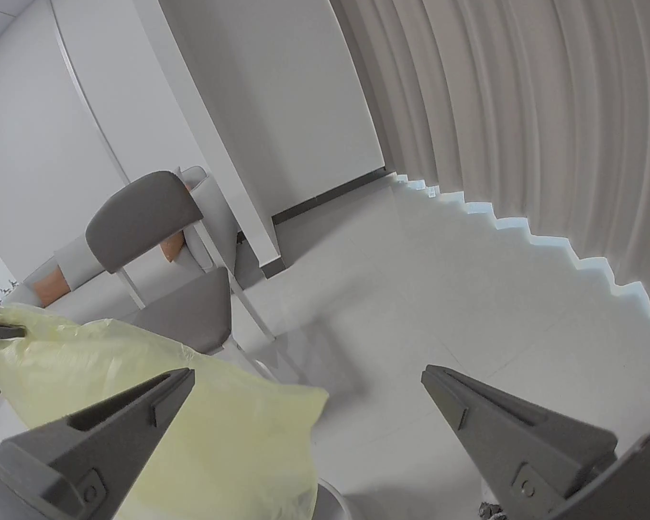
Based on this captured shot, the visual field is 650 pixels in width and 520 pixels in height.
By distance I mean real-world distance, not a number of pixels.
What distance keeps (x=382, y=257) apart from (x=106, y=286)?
1.687 meters

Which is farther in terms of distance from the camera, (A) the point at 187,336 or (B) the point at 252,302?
(B) the point at 252,302

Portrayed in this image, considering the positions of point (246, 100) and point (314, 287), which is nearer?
point (314, 287)

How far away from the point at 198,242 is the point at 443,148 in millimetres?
1452

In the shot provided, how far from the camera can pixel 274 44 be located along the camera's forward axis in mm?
1425

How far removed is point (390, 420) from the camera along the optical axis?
632 mm

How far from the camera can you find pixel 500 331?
28.10 inches

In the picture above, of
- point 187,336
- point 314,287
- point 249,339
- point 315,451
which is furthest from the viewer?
point 314,287

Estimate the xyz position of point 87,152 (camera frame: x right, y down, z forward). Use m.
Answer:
(-1.882, -0.846, 1.349)

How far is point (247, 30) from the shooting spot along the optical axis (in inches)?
52.06

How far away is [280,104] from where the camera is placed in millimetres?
1649

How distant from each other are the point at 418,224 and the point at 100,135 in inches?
94.03

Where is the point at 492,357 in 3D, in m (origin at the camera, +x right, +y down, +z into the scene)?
(0.516, 0.300, 0.660)

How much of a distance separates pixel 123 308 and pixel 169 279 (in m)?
0.422

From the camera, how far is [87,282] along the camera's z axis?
1.492 metres

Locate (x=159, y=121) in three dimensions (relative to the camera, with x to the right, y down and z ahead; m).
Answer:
(-1.216, -1.023, 1.438)

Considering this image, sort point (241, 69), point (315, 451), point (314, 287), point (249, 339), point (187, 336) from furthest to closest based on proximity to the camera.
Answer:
point (241, 69) → point (314, 287) → point (249, 339) → point (315, 451) → point (187, 336)

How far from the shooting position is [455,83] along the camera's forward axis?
0.950 meters

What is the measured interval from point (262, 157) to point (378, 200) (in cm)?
94.4

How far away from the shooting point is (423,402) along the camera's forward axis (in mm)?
641

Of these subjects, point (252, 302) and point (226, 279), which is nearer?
point (226, 279)

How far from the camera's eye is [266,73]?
59.66 inches

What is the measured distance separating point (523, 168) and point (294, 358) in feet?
4.129
